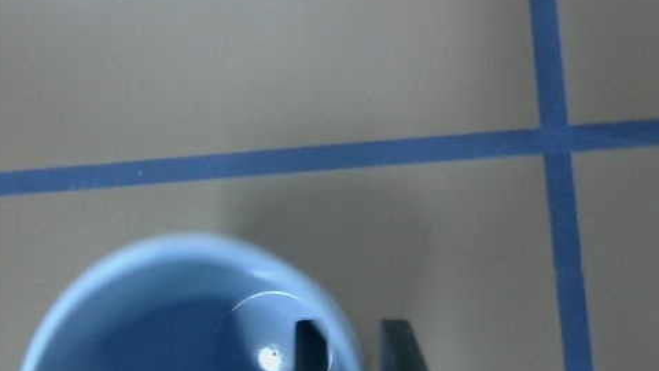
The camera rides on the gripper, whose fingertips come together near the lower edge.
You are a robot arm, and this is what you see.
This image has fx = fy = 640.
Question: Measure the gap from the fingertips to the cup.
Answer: Estimated at 74 millimetres.

